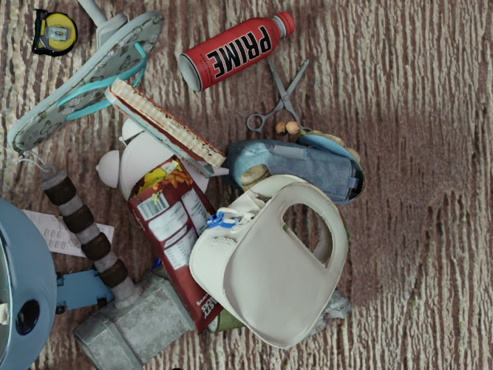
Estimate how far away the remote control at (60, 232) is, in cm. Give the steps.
Opposite edges: (22, 211), (114, 229)
True size across the line of sight ≈ 13.1 cm
Size in the image = √((114 − 22)² + (229 − 211)²) = 94 px
Focal length ≈ 680 px
Distance = focal length × true size ÷ size in the image = 680 × 13.1 ÷ 94 = 94.8 cm
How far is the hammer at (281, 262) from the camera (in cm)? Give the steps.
Opposite edges: (284, 174), (284, 347)
True size across the line of sight ≈ 24.5 cm
Size in the image = 347 − 174 = 173 px
Distance = focal length × true size ÷ size in the image = 680 × 24.5 ÷ 173 = 96.3 cm
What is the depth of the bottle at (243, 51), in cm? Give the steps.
Opposite edges: (183, 76), (293, 19)
True size across the line of sight ≈ 18.0 cm
Size in the image = √((293 − 183)² + (76 − 19)²) = 124 px
Distance = focal length × true size ÷ size in the image = 680 × 18.0 ÷ 124 = 98.7 cm
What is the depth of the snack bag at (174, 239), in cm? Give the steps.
Opposite edges: (144, 174), (222, 309)
True size across the line of sight ≈ 20.5 cm
Size in the image = √((222 − 144)² + (309 − 174)²) = 156 px
Distance = focal length × true size ÷ size in the image = 680 × 20.5 ÷ 156 = 89.4 cm
